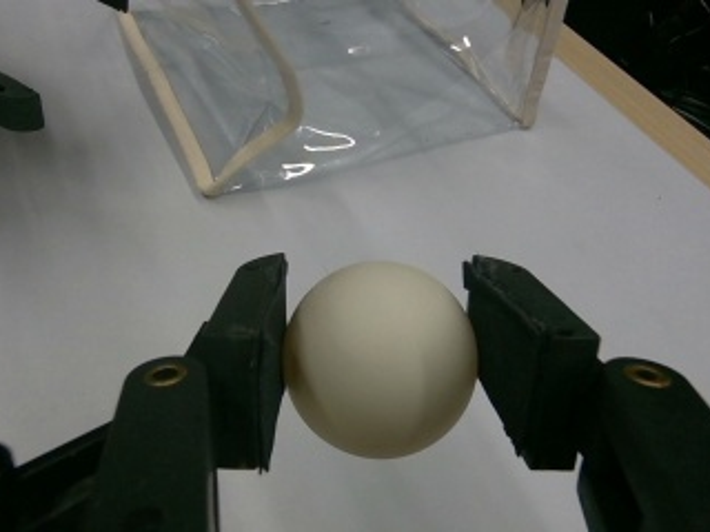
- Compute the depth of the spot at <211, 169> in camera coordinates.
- 27.6 cm.
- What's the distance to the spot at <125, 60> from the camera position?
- 32.6 cm.
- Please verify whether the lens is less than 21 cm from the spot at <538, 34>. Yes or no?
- No.
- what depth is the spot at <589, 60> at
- 48.0 cm.
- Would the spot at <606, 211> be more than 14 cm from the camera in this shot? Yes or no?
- Yes.
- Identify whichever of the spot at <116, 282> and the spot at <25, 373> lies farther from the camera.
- The spot at <116, 282>.
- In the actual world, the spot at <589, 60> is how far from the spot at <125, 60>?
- 42.3 cm.
